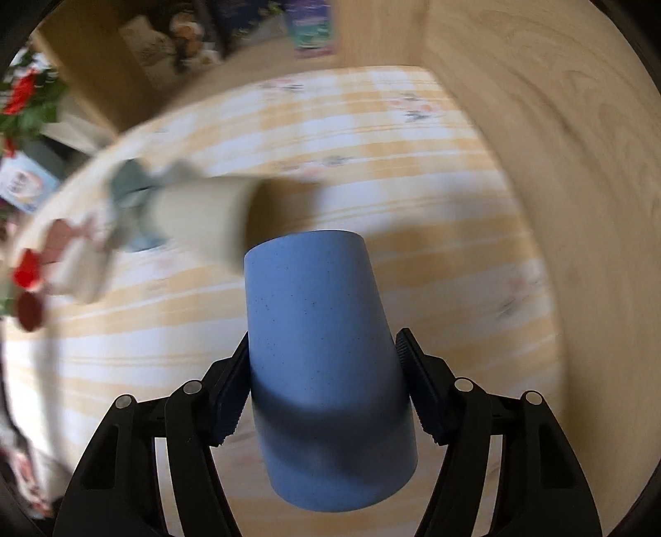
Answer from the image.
Quick one: depth of the checked tablecloth at pixel (413, 174)? In cm, please. Format: JSON
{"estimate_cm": 21.8}
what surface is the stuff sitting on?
It's on a table covered with a yellow and white checked cloth.
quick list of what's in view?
blue cup, beige cup-like object, checked tablecloth, red flowers, wooden shelf, black gripper jaws
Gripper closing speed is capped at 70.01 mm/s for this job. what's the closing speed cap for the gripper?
The closing speed cap is 70.01 mm/s.
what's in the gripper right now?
a blue cup
Determine the additional camera distance of the surface at (410, 135) over the blue cup at pixel (324, 355). In cm, please. Format: JSON
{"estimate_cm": 15.5}
